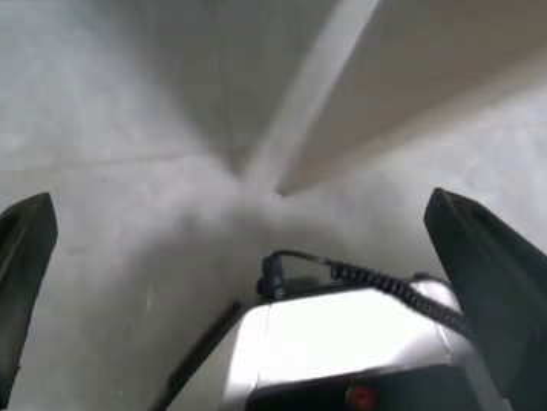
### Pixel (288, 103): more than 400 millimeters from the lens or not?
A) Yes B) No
A

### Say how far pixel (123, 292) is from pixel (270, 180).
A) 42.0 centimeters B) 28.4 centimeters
B

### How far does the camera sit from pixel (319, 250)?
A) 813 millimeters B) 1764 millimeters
A

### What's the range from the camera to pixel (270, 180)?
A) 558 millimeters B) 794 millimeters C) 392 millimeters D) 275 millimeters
B

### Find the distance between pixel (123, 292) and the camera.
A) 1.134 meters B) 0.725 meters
B

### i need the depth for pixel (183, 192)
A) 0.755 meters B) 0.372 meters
A

